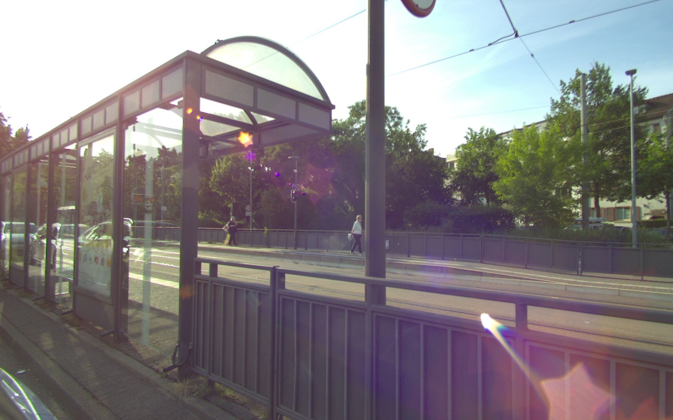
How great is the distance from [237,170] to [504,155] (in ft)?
55.4

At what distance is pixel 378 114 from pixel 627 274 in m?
11.9

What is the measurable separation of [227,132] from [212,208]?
300 inches

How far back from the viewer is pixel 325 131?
4456 millimetres

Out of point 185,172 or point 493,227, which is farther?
point 493,227

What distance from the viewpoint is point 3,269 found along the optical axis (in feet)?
24.4

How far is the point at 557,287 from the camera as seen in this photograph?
9.16 meters

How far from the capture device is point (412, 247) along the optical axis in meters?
14.9

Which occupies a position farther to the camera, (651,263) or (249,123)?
(651,263)

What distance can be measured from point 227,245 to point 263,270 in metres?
9.25

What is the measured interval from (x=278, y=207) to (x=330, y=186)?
4.57 metres

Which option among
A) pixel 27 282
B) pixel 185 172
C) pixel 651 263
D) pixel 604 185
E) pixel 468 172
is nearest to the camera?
pixel 185 172

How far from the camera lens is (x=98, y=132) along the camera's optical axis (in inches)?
165

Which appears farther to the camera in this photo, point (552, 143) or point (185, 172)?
point (552, 143)

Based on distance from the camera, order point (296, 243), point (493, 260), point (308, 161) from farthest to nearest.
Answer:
point (308, 161) > point (296, 243) > point (493, 260)

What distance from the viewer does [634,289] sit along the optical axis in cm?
838

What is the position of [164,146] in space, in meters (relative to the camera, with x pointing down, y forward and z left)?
(-1.13, 6.91, 3.15)

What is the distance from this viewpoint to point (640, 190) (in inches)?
841

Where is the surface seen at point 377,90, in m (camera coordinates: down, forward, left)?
(-0.64, 2.09, -0.22)

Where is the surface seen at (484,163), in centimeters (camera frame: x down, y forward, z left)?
(-365, 3102, -1196)

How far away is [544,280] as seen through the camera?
9421mm

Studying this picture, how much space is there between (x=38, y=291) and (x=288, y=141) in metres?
5.05

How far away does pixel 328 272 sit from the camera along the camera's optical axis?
1215 cm
